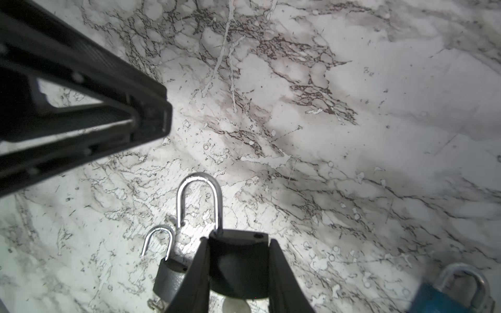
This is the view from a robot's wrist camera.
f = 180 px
In a left-right flipped copy of this image, is the blue padlock at x=432, y=301 to the right or left of the gripper?
Answer:
left
Splitting the picture with one vertical line so the blue padlock at x=432, y=301 and the small black padlock at x=171, y=272 land on different sides, which side gets the blue padlock at x=432, y=301: right or left?
Answer:
right
Splitting the photo down the middle, which half would be wrong to throw away if the small black padlock at x=171, y=272 is needed, right or left?
Answer:
left
